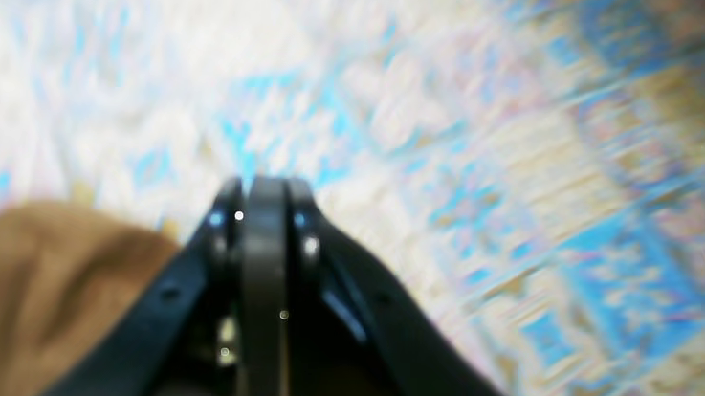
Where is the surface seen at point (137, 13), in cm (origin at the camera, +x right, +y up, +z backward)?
(-12.7, 10.8, -30.2)

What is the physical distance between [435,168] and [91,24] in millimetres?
219

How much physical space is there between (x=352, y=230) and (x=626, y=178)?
0.232 meters

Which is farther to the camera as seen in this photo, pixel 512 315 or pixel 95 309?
pixel 512 315

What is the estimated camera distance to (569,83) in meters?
0.442

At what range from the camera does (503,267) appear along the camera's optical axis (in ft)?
1.059

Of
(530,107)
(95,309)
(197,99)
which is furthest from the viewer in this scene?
(530,107)

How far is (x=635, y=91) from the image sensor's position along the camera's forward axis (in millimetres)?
476

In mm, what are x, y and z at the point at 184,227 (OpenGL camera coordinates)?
(-84, -14, -250)

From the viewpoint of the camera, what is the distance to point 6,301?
7.61 inches

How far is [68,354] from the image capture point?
0.194m

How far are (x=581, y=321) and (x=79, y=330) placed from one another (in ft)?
0.915

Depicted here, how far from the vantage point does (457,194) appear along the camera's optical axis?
1.103ft

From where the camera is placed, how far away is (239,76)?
0.311 metres

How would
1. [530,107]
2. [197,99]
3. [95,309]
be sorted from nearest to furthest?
[95,309] → [197,99] → [530,107]

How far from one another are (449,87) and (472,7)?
93 mm

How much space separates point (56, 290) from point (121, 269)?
0.029 meters

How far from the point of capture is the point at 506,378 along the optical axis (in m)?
0.285

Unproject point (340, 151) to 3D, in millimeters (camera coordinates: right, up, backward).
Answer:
(-9, 27, -314)

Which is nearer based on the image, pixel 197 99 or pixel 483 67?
pixel 197 99

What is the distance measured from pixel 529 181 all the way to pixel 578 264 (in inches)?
2.40

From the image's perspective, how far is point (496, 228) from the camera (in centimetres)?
33.6
